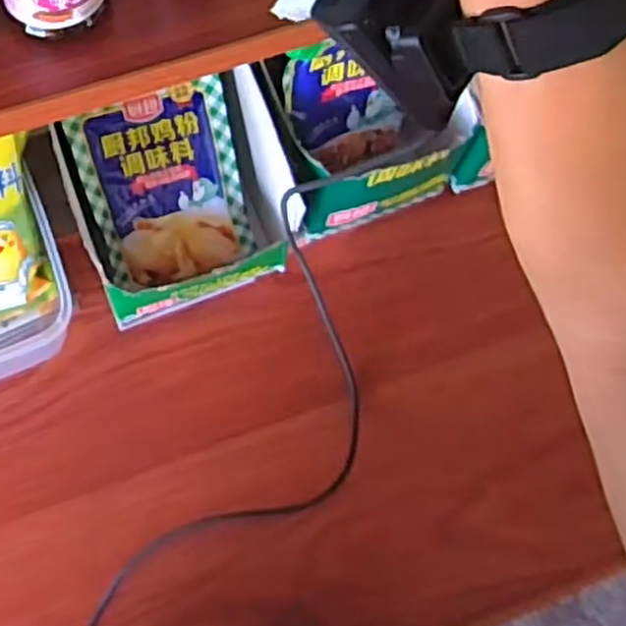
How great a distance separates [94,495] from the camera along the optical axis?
0.593 meters

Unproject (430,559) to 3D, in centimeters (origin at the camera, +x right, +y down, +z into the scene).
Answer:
(8.4, 18.3, 62.9)

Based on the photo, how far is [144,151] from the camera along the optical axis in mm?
592

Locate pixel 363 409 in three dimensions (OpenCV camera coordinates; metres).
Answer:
(0.037, 0.076, 0.656)

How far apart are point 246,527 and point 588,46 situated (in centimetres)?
46.7

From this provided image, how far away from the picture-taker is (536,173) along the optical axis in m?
0.284

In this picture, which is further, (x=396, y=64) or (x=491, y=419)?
(x=491, y=419)

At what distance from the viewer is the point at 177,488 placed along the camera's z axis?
23.69 inches

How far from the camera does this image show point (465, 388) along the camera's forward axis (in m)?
0.668

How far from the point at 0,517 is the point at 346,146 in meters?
0.413

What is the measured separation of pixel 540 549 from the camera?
2.013 feet

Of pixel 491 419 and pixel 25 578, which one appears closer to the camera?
pixel 25 578

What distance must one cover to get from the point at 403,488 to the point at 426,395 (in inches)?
3.14

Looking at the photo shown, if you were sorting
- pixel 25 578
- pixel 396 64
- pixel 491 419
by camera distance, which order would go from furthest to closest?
pixel 491 419 → pixel 25 578 → pixel 396 64

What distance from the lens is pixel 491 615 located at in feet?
2.028

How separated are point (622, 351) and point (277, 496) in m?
0.360

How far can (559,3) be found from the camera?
23.4cm

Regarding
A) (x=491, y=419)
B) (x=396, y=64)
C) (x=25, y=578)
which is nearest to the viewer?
(x=396, y=64)

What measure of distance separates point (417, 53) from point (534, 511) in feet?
1.494

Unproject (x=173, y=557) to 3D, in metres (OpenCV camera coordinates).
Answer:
(-0.109, 0.181, 0.589)

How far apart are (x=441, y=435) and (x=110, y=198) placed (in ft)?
1.108

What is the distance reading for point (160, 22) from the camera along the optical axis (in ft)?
1.434
